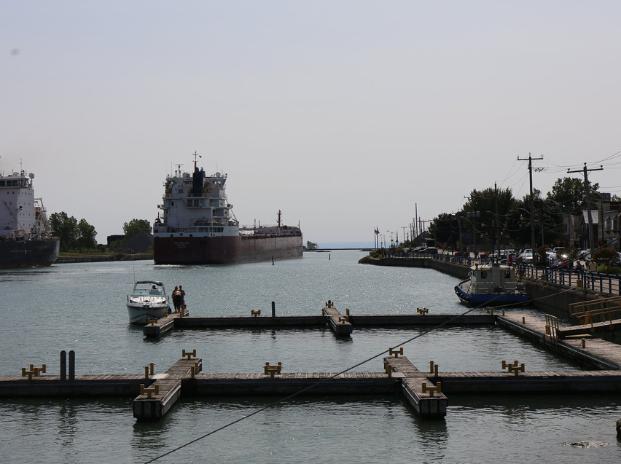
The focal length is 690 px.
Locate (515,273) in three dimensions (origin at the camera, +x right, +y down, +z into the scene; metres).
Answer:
(14.26, 2.89, 48.69)

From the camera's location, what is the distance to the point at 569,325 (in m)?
39.0

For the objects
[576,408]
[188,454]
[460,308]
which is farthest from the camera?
[460,308]

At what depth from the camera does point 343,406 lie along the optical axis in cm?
2149

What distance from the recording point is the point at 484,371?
25047 millimetres

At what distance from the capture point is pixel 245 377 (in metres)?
23.1

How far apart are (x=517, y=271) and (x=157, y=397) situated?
4066 centimetres

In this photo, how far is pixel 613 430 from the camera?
1855 cm

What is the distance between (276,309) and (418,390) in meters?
32.6

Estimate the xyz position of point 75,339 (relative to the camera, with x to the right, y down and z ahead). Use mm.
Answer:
(-12703, 5837, 36868)

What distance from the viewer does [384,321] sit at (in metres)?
40.7

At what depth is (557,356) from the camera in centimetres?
3035

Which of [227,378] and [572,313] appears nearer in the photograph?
[227,378]

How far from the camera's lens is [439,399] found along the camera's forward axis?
19616mm

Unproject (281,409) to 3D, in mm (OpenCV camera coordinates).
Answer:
(-894, 5458, 21319)

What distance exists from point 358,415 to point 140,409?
632 cm

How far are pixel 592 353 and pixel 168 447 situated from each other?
16947mm

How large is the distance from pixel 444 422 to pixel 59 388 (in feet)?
40.6

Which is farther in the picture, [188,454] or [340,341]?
[340,341]

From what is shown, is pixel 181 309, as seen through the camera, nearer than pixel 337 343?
No

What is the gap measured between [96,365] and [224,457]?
14.3 meters

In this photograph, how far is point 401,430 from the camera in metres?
19.0

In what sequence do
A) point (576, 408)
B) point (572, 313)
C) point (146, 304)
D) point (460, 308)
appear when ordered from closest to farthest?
point (576, 408)
point (572, 313)
point (146, 304)
point (460, 308)
